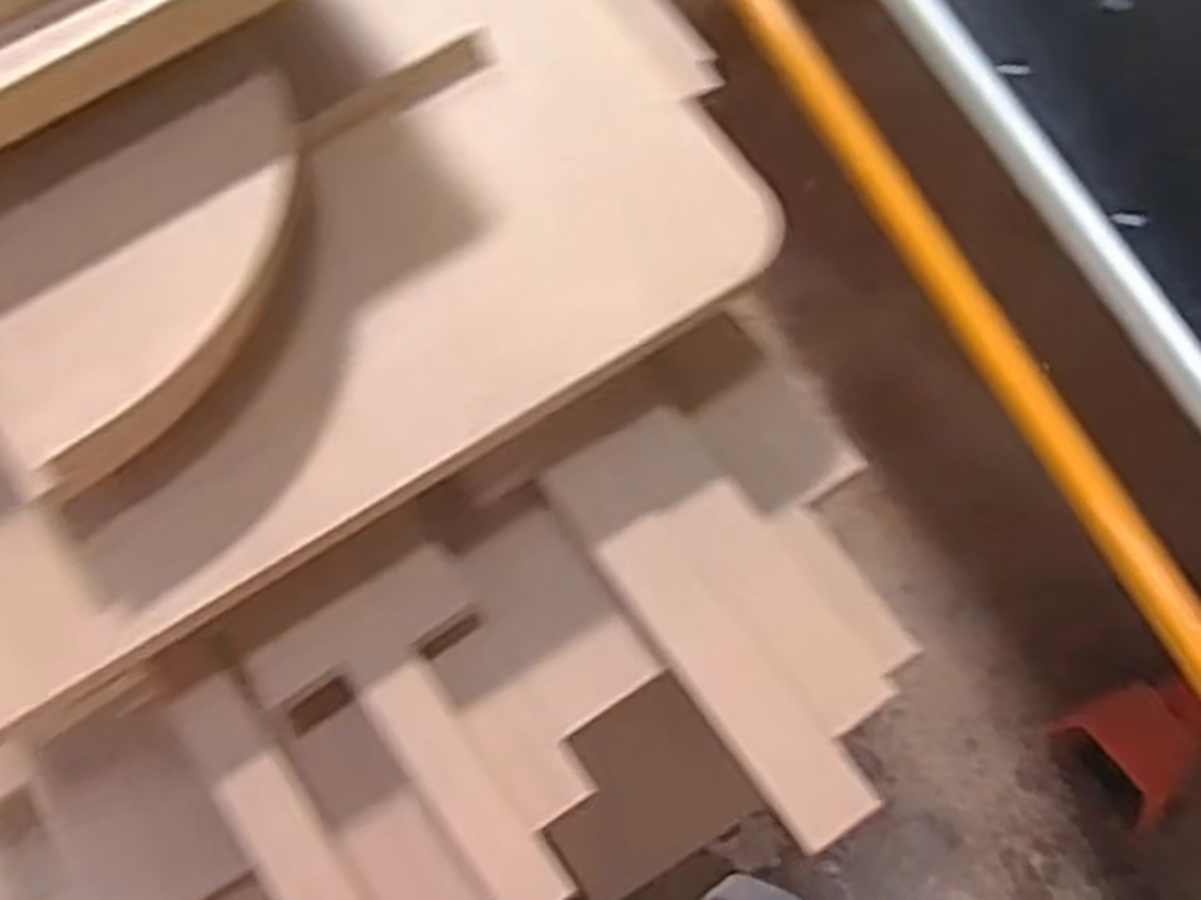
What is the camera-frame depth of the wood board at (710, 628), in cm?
77.5
